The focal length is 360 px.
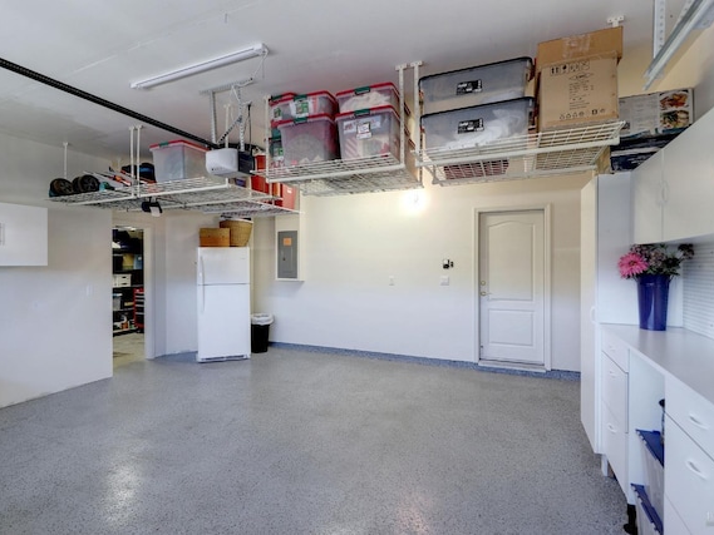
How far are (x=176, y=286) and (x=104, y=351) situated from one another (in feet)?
4.65

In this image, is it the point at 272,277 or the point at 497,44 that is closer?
the point at 497,44

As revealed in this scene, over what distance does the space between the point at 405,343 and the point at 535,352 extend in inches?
64.3

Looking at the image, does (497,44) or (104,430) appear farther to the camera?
(104,430)

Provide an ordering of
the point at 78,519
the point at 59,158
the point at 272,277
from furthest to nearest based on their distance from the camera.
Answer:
the point at 272,277 > the point at 59,158 > the point at 78,519

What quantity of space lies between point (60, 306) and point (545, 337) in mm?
5673

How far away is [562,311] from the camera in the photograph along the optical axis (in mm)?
4379

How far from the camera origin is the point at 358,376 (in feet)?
14.7

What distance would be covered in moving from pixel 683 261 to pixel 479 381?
2470mm

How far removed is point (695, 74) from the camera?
225cm

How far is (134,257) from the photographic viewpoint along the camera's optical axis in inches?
308

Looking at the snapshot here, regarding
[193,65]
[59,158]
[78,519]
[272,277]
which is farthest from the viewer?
[272,277]

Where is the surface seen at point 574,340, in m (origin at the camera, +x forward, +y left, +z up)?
(4.34, -2.56, -0.86)

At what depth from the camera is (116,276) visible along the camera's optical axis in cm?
730

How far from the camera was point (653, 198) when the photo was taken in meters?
2.03

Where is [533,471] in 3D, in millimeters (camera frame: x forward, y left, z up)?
(2428, -1170, -1357)

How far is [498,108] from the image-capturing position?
6.83ft

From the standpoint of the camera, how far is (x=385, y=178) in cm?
282

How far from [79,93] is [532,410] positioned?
15.1 ft

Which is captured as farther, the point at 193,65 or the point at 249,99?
the point at 249,99

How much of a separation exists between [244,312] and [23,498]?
325 centimetres

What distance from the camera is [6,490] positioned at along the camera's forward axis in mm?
2239

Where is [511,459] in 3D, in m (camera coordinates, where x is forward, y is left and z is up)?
(2.59, -1.09, -1.36)
